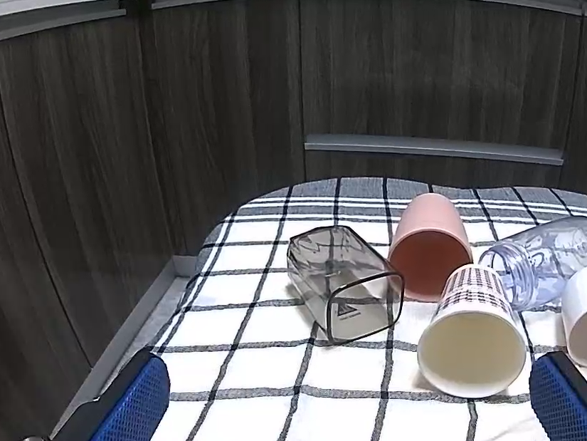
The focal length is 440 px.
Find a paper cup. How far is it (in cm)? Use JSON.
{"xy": [470, 350], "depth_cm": 27.8}
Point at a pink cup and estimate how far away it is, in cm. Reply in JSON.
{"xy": [431, 247], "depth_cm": 36.3}
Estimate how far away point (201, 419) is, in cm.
26.7
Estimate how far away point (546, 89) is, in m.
0.848
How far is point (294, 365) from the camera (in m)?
0.318
